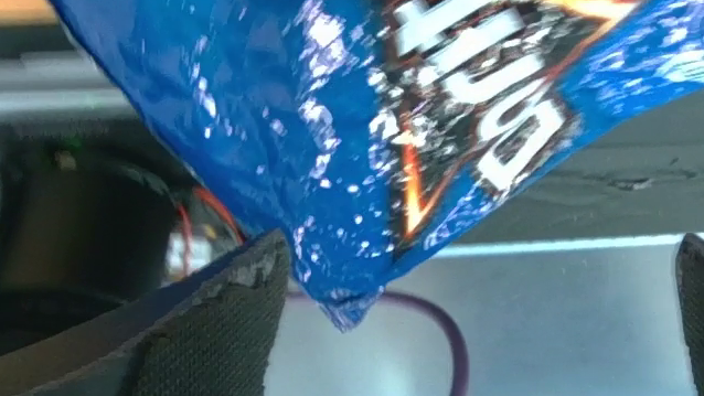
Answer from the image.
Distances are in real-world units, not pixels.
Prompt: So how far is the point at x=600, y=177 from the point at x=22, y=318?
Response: The distance is about 22.8 cm.

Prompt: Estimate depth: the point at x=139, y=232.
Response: It's roughly 28.5 cm from the lens.

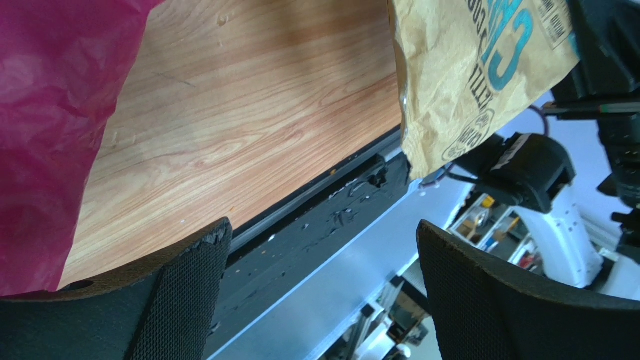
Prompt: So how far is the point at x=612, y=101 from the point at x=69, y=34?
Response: The distance is about 29.8 cm.

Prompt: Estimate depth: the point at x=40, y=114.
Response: It's roughly 8.0 cm from the lens.

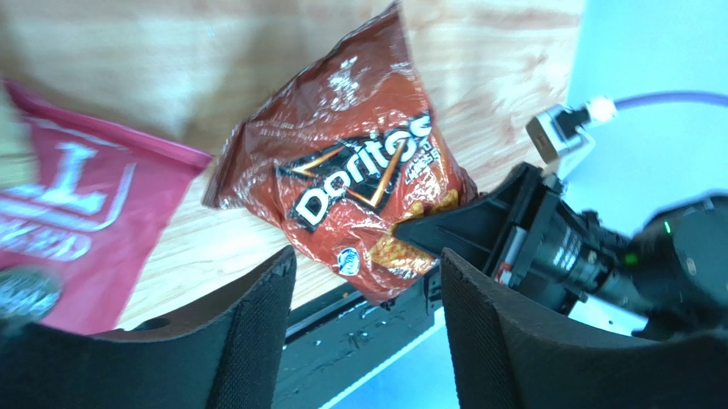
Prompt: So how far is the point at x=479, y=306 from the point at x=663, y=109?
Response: The distance is about 64.0 cm.

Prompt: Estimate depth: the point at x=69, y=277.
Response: It's roughly 19.0 cm from the lens.

